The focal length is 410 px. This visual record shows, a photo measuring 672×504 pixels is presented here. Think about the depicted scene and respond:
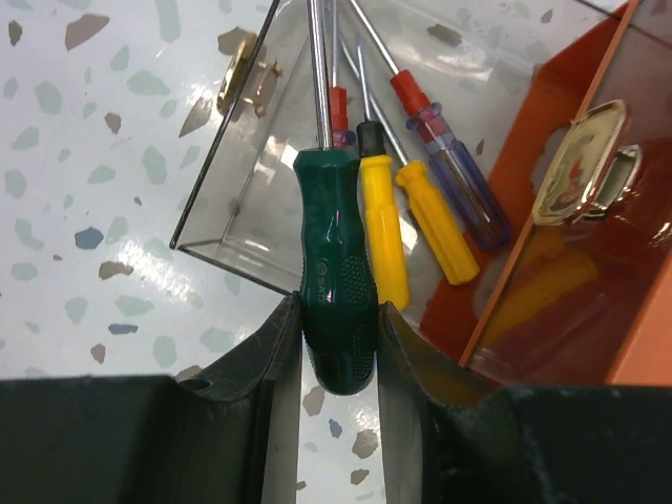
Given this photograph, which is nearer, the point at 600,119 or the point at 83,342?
the point at 600,119

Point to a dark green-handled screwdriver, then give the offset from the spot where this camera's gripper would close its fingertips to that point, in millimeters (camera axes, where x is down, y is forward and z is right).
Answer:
(334,275), offset (-13, -20, -2)

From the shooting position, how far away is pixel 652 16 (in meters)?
0.142

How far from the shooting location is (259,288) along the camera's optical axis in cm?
23.5

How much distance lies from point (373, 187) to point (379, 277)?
0.046 m

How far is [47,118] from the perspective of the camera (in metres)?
0.222

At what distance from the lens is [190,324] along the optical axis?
235 millimetres

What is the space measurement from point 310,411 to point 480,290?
121 mm

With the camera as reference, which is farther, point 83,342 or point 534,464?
point 83,342

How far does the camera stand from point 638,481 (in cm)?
2.9

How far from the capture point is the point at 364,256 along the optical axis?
0.441 feet

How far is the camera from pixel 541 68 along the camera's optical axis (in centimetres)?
22.3

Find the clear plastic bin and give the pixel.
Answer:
(229, 215)

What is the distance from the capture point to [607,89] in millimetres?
148

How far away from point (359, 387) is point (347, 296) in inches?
1.41

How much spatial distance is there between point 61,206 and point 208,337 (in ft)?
0.357

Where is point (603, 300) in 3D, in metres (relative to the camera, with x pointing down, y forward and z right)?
(0.011, 0.106, 0.067)

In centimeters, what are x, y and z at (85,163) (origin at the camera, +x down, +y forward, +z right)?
(-5.2, 22.5, -14.3)

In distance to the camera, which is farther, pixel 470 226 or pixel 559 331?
pixel 470 226
